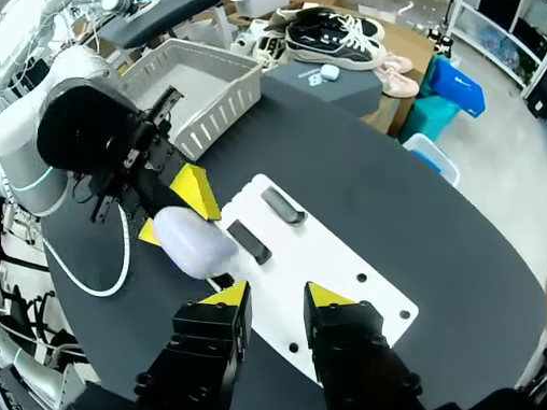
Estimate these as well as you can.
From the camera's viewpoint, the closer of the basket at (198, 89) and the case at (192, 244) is the case.
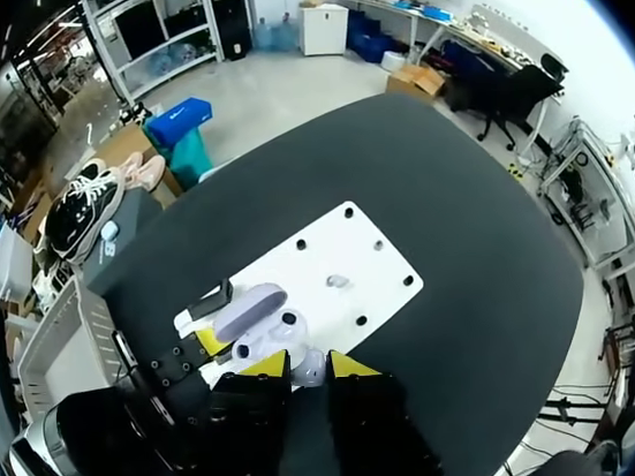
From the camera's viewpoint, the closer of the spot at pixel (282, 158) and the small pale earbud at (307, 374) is the small pale earbud at (307, 374).
